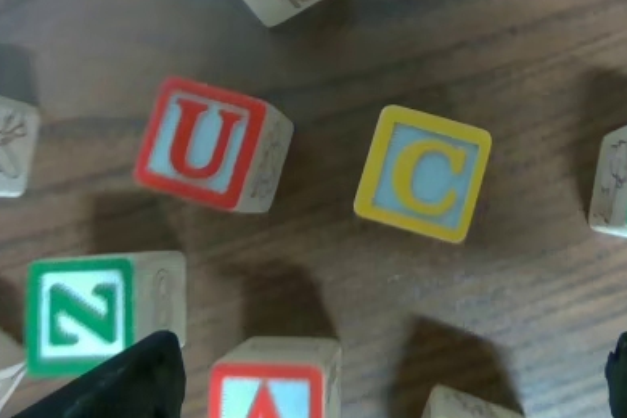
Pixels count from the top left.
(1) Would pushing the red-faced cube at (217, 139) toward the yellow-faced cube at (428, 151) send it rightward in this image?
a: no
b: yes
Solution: b: yes
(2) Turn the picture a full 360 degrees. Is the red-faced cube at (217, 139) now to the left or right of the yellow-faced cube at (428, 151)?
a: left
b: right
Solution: a: left
